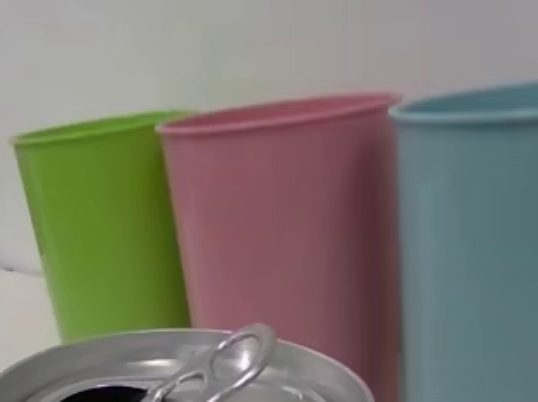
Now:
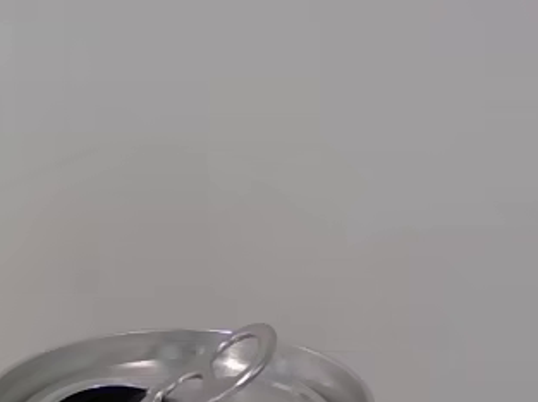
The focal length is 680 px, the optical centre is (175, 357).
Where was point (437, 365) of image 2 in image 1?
out of view
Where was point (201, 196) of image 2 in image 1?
out of view
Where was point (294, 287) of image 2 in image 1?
out of view
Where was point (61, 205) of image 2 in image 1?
out of view
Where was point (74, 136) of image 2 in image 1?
out of view
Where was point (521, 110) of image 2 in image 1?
out of view
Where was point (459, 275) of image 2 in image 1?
out of view
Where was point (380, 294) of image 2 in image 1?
out of view
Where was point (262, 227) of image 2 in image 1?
out of view
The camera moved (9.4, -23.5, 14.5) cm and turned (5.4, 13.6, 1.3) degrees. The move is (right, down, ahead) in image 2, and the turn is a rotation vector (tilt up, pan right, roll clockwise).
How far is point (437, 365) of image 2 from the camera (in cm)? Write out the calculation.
Same point in image 1: out of view, so can't triangulate
Depth by eye ≈ 28.6 cm
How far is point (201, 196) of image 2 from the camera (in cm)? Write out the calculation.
Same point in image 1: out of view, so can't triangulate
Depth by eye ≈ 31.9 cm
